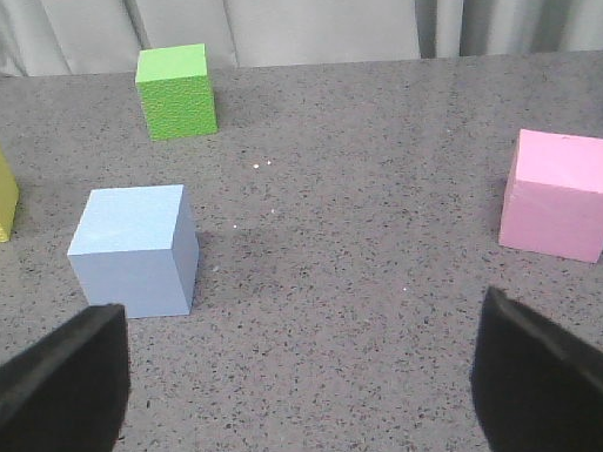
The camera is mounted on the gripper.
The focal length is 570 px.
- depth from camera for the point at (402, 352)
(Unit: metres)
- Around 0.345m
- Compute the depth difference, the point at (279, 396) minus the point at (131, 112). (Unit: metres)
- Around -0.239m
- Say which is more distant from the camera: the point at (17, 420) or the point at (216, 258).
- The point at (216, 258)
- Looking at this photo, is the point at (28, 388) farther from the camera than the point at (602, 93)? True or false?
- False
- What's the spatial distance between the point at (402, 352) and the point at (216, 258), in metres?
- Around 0.146m
